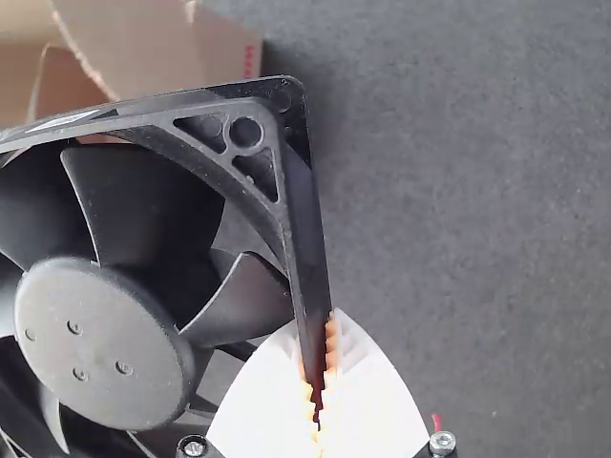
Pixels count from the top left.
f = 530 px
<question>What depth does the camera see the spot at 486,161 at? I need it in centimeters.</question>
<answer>30.8</answer>
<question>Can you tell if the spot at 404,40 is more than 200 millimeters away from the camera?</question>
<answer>yes</answer>
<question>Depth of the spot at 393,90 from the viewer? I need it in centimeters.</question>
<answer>33.2</answer>
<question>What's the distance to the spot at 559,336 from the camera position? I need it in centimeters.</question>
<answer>28.9</answer>
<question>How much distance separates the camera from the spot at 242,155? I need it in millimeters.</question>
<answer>106</answer>
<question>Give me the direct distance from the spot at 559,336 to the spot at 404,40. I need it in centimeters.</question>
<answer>21.9</answer>
